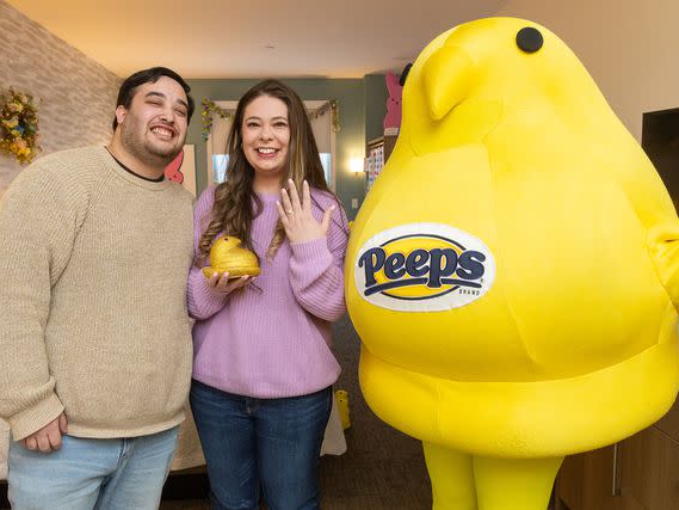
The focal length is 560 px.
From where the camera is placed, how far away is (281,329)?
132 cm

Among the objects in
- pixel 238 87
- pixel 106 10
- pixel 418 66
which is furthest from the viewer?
pixel 238 87

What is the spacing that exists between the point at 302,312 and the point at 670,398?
779 mm

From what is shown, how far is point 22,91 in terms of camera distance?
190 inches

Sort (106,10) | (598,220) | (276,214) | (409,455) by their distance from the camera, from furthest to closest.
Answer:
(106,10) → (409,455) → (276,214) → (598,220)

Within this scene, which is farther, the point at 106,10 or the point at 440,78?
the point at 106,10

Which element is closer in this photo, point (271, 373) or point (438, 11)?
point (271, 373)

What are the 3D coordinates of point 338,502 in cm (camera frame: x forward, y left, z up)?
(227, 0, -100)

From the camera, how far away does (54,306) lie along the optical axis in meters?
1.18

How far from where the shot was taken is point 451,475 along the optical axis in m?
1.23

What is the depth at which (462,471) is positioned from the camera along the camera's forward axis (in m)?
1.22

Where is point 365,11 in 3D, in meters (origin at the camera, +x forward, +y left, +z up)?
(4.63, -0.22, 2.00)

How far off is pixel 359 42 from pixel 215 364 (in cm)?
492

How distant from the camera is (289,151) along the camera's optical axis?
1.38 metres

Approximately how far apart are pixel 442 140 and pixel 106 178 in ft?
2.39

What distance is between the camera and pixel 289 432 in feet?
4.38

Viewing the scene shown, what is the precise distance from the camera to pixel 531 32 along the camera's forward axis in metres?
1.05

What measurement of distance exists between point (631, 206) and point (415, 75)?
49cm

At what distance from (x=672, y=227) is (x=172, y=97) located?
3.58 feet

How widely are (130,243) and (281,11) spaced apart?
3938mm

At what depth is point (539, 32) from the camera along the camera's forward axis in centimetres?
107

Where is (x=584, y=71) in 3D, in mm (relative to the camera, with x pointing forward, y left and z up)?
(1095, -478, 359)
